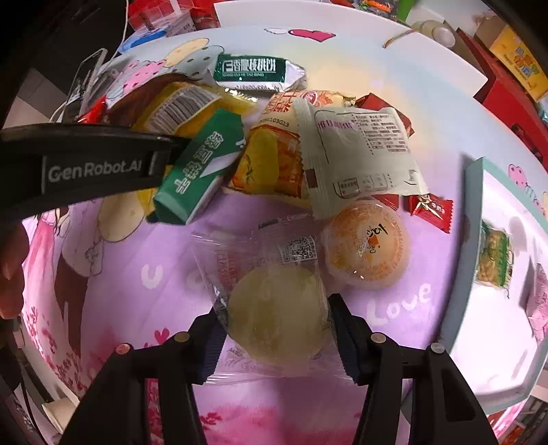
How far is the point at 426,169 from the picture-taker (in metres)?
0.131

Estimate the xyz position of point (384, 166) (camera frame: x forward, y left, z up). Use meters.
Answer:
(0.092, -0.054, 0.038)

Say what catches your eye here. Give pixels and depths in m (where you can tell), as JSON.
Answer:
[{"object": "orange packet", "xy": [271, 161], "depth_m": 0.107}, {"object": "orange jelly cup", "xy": [366, 243], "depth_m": 0.097}, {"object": "teal-rimmed tray", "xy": [469, 239]}, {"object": "clear wrapper", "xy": [277, 308]}, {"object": "white packet", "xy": [360, 150], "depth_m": 0.091}, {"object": "green packet", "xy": [199, 171], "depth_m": 0.101}]

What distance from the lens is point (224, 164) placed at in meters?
0.105

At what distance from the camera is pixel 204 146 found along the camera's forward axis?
0.327 ft

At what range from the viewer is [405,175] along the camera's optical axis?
9.5cm

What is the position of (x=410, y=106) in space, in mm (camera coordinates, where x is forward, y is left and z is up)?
(138, -125, 126)

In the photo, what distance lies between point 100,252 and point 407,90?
330 mm

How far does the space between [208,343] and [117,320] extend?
126 mm

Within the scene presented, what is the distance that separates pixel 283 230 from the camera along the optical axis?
4.35 inches

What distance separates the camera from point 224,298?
10.1 centimetres

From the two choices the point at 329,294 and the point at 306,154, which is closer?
the point at 306,154

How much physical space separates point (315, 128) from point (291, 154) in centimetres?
2.0

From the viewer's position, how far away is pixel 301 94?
10.9cm

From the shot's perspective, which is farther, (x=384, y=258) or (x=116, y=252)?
(x=116, y=252)

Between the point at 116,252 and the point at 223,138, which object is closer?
the point at 223,138

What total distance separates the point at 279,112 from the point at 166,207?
8.4cm

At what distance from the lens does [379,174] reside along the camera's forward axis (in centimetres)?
9.2
